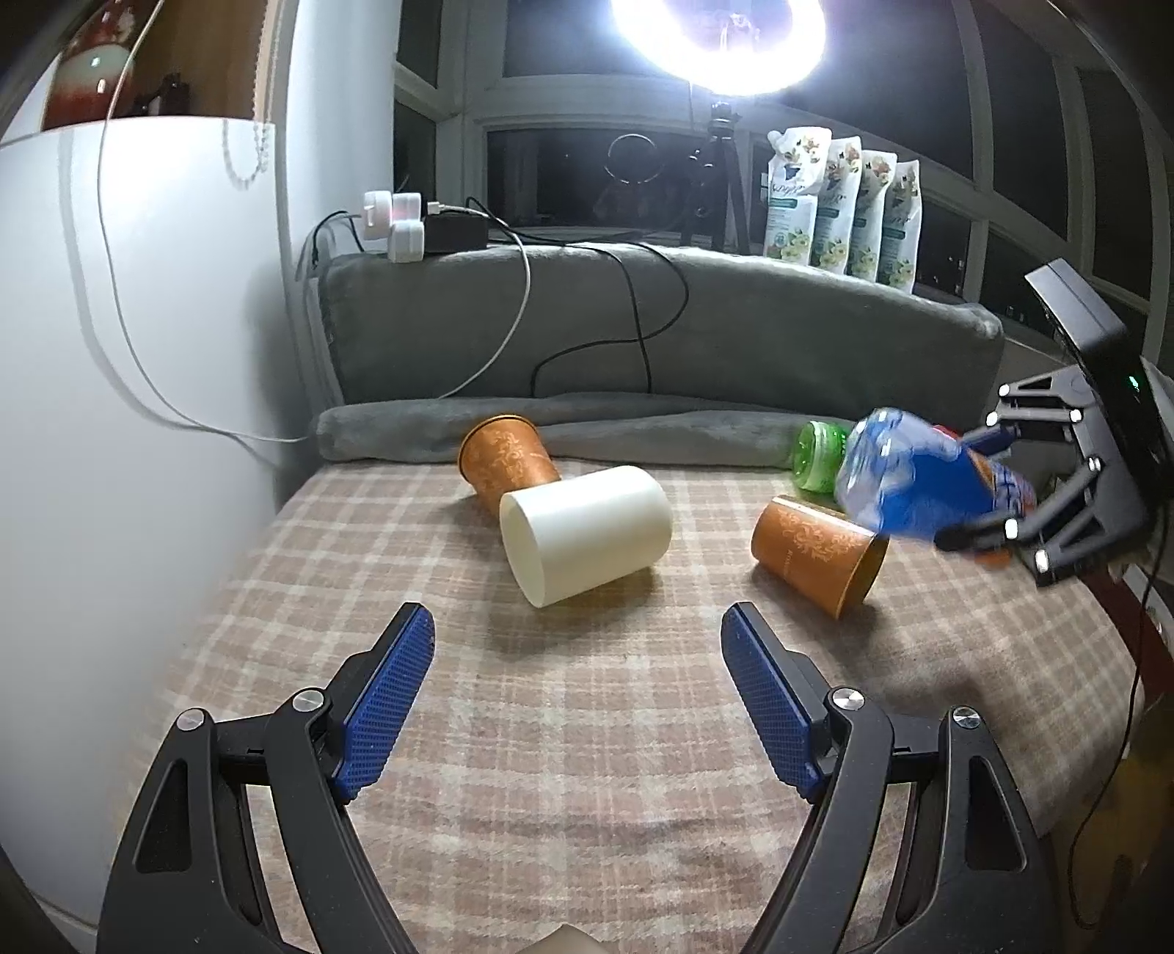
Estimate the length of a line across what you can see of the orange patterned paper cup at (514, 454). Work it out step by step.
True size ≈ 6.5 cm
Endpoints: (468, 482), (540, 439)
Apparent size = √((540 − 468)² + (482 − 439)²) = 84 px
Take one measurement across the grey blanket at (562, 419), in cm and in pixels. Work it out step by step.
True size ≈ 6.0 cm
Endpoints: (562, 456), (563, 395)
Apparent size = √((563 − 562)² + (456 − 395)²) = 61 px
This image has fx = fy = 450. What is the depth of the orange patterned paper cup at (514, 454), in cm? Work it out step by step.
Depth = focal length × true size / apparent size = 450 × 6.5 / 84 = 34.8 cm
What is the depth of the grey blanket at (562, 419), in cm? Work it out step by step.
Depth = focal length × true size / apparent size = 450 × 6.0 / 61 = 44.3 cm
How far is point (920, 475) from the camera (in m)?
0.167
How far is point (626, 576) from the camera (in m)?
0.310
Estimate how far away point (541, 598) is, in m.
0.262
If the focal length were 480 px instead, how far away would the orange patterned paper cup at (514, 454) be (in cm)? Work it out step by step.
Depth = focal length × true size / apparent size = 480 × 6.5 / 84 = 37.1 cm
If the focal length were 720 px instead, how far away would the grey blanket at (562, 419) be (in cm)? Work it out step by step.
Depth = focal length × true size / apparent size = 720 × 6.0 / 61 = 70.8 cm
